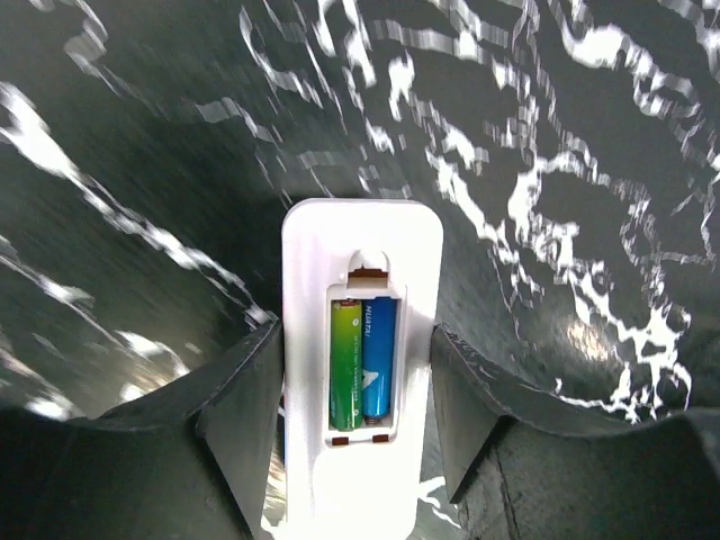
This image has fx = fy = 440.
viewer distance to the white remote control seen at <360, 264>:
13.4 cm.
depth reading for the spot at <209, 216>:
17.0 cm.
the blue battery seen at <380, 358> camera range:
14.3 cm.
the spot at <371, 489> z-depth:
15.2 cm.
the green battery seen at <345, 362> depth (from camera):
14.0 cm.
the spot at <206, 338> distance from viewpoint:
17.5 cm.
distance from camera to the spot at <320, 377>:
14.0 cm.
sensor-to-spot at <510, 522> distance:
6.9 cm.
